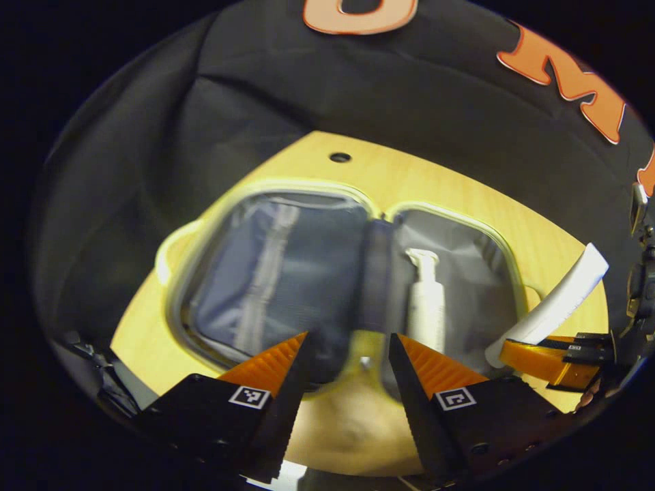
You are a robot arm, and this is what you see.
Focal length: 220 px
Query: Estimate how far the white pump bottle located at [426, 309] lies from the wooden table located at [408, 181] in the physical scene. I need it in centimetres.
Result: 37.8 cm.
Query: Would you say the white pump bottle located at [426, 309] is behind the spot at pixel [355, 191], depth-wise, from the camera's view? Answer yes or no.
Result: No.
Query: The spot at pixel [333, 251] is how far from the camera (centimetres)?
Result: 28.5 cm.
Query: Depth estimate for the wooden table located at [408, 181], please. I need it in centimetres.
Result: 48.7 cm.
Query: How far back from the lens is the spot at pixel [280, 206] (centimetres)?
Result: 34.0 cm.
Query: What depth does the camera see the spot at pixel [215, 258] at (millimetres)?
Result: 285 mm.
